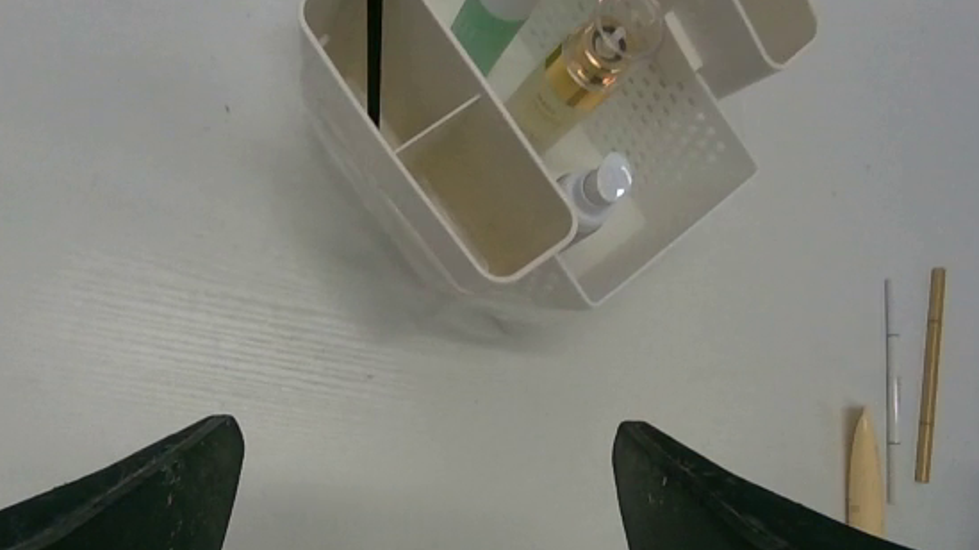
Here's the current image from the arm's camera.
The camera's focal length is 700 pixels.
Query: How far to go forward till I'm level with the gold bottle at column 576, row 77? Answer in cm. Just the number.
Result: 22.1
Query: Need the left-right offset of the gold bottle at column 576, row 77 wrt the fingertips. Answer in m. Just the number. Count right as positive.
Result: 0.062
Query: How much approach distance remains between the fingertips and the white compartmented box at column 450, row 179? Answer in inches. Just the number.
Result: 7.1
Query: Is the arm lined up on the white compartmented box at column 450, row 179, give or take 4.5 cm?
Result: no
